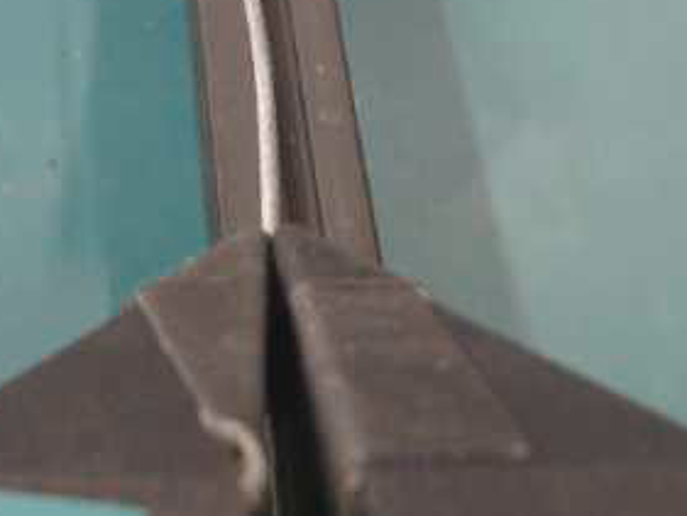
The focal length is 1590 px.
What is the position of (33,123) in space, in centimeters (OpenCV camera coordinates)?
(-5.0, -2.2, 25.2)

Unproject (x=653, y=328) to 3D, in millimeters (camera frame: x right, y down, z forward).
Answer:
(46, 11, 243)

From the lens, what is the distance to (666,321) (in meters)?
0.244

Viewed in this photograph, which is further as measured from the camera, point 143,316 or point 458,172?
point 458,172

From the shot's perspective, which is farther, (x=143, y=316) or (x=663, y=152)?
(x=663, y=152)

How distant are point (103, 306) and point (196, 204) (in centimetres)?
2.4

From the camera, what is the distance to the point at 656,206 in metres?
0.258

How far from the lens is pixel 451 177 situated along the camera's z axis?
25.6 cm

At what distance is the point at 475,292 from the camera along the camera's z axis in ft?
0.797

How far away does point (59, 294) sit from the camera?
0.765 feet

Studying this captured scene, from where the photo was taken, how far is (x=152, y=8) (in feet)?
0.887

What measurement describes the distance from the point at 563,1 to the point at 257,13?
3.21 inches

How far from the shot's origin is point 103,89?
0.258 meters

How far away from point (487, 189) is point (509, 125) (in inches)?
0.57

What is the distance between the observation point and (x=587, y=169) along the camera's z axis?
261 mm

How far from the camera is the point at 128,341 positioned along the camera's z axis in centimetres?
11.0

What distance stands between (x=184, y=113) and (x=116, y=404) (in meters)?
0.164

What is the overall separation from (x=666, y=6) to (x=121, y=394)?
20.8 centimetres

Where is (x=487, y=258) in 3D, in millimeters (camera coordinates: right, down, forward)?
(22, 0, 247)
